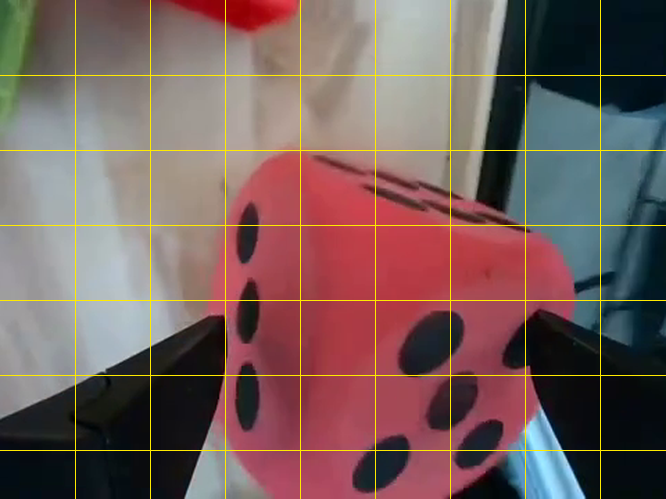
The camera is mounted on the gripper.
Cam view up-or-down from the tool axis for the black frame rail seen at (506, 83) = up
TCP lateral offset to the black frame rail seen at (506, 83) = right 0.058 m
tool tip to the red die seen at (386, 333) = 0.025 m
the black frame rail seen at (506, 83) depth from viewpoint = 0.178 m
